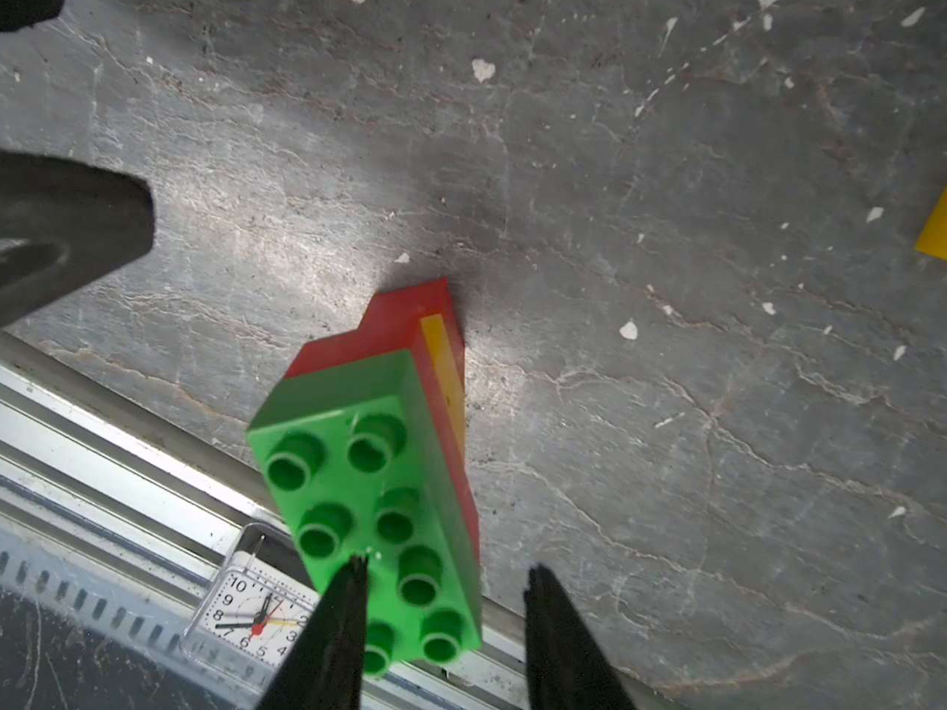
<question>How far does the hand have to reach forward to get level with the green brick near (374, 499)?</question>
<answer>13mm</answer>
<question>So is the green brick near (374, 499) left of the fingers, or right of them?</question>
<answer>left</answer>
